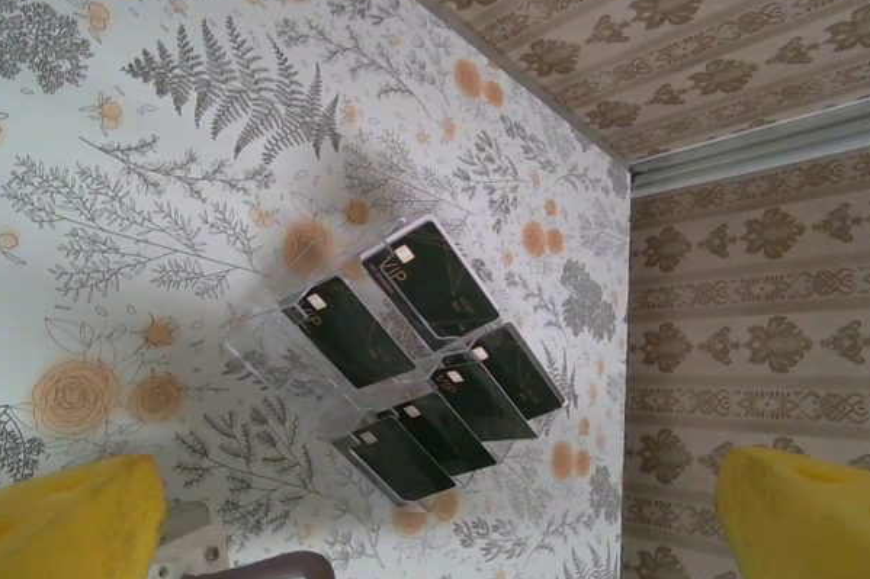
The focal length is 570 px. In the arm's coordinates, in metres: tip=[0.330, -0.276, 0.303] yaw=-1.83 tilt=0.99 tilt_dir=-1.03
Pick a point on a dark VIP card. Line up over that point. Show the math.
Dark VIP card: pixel (337, 325)
Spot straight below the gripper: (40, 414)
Gap right in the image ≈ 0.147 m
Gap up in the image ≈ 0.050 m
Image right, in the arm's axes = (cos(yaw), sin(yaw)) = (cos(-1.83), sin(-1.83)) = (-0.256, -0.967)
Image up, in the arm's axes = (-sin(yaw), cos(yaw)) = (0.967, -0.256)
Move = gap right × image right + gap up × image up = 0.147 × (-0.256, -0.967) + 0.050 × (0.967, -0.256) = (0.011, -0.155) m
New position = tip + move = (0.330, -0.276) + (0.011, -0.155) = (0.341, -0.431) m
Distance to move = √(0.011² + (-0.155)²) = 0.155 m
Already lined up (within 0.02 m)? 0.155 ≥ 0.02, so no
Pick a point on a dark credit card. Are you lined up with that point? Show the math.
Dark credit card: pixel (387, 449)
Spot straight below the gripper: (40, 414)
Gap right in the image ≈ 0.206 m
Gap up in the image ≈ -0.033 m
Image right, in the arm's axes = (cos(yaw), sin(yaw)) = (cos(-1.83), sin(-1.83)) = (-0.256, -0.967)
Image up, in the arm's axes = (-sin(yaw), cos(yaw)) = (0.967, -0.256)
Move = gap right × image right + gap up × image up = 0.206 × (-0.256, -0.967) + (-0.033) × (0.967, -0.256) = (-0.085, -0.191) m
New position = tip + move = (0.330, -0.276) + (-0.085, -0.191) = (0.245, -0.467) m
Distance to move = √((-0.085)² + (-0.191)²) = 0.209 m
Lined up (within 0.02 m)? 0.209 ≥ 0.02, so no
